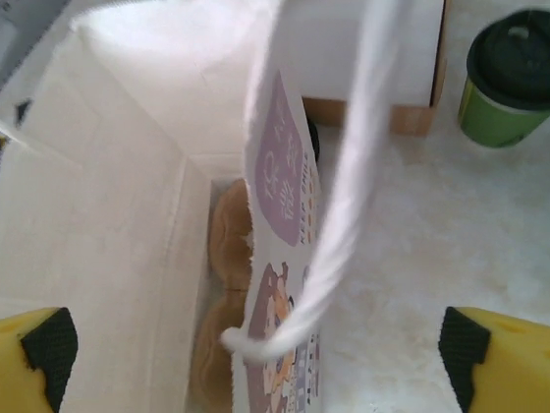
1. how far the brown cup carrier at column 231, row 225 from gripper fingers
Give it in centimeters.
about 29.5cm
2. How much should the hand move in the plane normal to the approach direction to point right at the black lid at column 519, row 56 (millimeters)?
200mm to the right, 31mm up
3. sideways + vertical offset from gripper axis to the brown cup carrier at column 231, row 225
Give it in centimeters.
2.5cm to the left, 13.6cm down
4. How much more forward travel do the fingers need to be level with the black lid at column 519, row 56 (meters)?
about 0.234m
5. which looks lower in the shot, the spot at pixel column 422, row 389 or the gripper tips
the spot at pixel column 422, row 389
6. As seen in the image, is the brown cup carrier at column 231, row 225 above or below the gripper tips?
above
